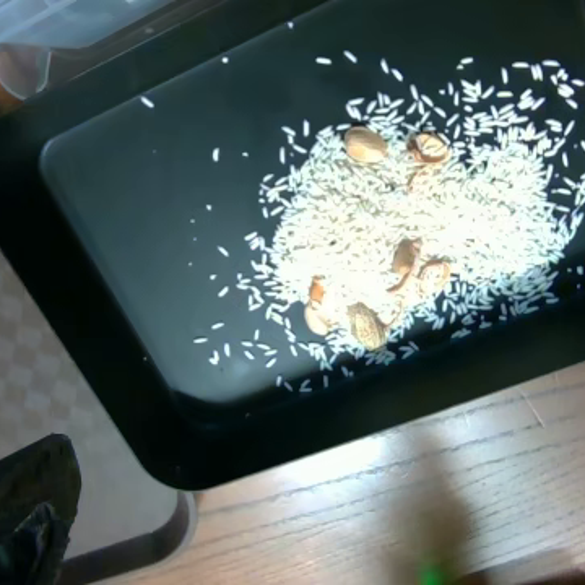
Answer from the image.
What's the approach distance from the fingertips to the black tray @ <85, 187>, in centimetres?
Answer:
17.1
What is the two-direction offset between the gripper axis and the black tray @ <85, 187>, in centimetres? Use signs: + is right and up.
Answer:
(-11.6, 1.3)
